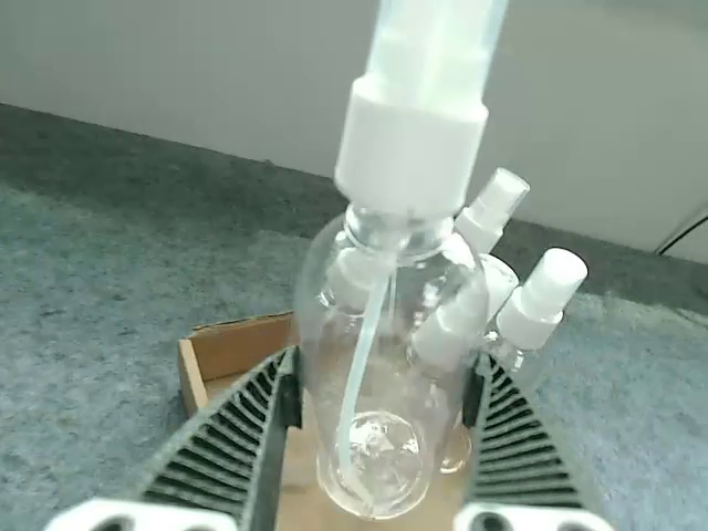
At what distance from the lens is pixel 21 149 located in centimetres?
37.4

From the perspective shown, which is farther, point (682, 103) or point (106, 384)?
point (682, 103)

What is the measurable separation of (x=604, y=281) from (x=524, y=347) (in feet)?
0.94

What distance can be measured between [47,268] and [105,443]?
0.414 feet

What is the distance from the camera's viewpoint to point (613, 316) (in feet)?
1.37

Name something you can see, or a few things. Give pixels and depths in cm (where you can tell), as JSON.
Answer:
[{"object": "clear bottle", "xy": [387, 288]}, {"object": "cardboard box", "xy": [227, 344], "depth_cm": 26.1}]

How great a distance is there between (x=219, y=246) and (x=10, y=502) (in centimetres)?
19.2

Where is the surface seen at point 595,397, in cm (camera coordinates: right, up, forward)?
(15.7, -9.0, 34.4)

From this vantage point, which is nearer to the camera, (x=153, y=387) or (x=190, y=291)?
(x=153, y=387)

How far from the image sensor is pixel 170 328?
11.57 inches

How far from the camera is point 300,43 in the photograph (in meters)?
0.39

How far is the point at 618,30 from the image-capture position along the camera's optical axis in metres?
0.37

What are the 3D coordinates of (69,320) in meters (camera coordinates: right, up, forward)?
(-0.166, -0.030, 0.280)

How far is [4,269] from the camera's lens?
0.29m

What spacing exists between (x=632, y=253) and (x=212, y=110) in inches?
16.62

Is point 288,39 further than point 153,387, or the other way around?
point 288,39

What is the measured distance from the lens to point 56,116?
0.42 m

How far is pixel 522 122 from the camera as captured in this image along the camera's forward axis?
0.43 metres
